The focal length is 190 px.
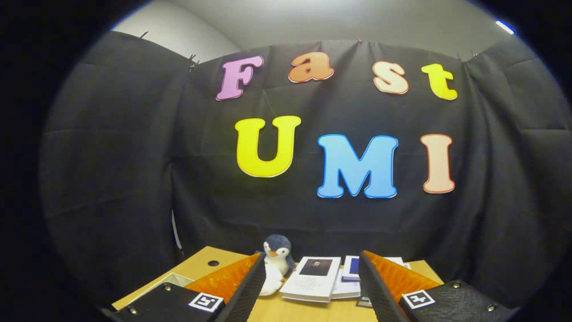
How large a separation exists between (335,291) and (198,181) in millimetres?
908

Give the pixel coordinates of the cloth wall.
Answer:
[111,198]

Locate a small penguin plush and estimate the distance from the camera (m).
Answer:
[276, 258], 0.584 m

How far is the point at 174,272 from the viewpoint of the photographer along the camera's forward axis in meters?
0.57

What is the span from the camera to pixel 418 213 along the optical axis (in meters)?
0.64

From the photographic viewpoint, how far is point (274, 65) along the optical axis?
0.94 metres

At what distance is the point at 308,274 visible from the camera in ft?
1.68

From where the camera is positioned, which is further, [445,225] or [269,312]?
[445,225]

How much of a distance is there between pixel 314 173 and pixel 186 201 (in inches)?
30.21

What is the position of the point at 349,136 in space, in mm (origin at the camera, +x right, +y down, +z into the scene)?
(268, -129, 773)

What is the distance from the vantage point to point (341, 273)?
52.3 cm

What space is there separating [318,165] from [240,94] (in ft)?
2.06

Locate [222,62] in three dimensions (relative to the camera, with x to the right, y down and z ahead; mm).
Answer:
(-446, -765, 1043)

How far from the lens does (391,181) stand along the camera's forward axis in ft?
2.27

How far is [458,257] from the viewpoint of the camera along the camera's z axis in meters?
0.47

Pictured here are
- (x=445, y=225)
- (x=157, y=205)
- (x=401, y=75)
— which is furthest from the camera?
(x=157, y=205)

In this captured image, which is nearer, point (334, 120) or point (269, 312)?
point (269, 312)

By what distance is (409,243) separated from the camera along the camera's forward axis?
62.9 cm

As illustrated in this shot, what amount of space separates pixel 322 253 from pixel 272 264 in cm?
29.9
